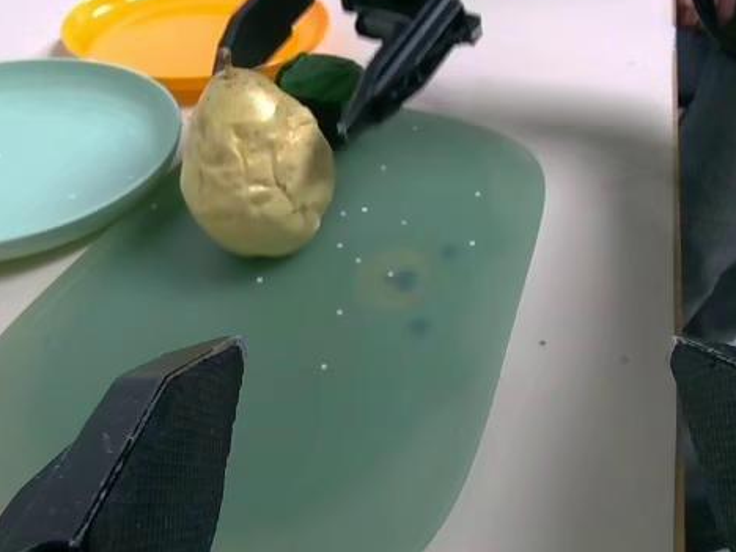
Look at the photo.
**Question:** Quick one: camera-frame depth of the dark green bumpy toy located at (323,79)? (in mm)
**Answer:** 345 mm.

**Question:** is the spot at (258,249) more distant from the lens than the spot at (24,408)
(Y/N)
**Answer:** Y.

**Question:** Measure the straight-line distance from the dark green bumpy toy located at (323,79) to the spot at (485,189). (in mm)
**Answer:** 107 mm.

